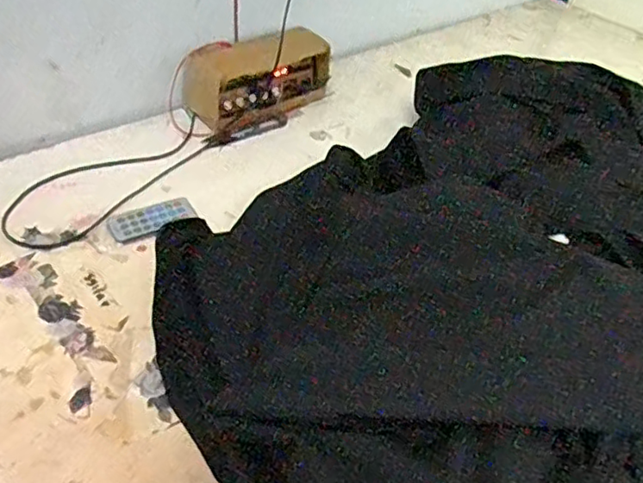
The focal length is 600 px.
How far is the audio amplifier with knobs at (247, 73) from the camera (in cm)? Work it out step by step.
Edge pixels: (181, 99), (330, 64)
True span across the view: about 19.9 cm
Span in pixels = sqrt((330 - 181)^2 + (99 - 64)^2) = 153 px
Depth = focal length * true span / span in pixels = 600 * 19.9 / 153 = 78.0 cm
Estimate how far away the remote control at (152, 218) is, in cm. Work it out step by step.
Edge pixels: (110, 233), (192, 205)
True span across the view: about 9.0 cm
Span in pixels = sqrt((192 - 110)^2 + (233 - 205)^2) = 87 px
Depth = focal length * true span / span in pixels = 600 * 9.0 / 87 = 62.1 cm
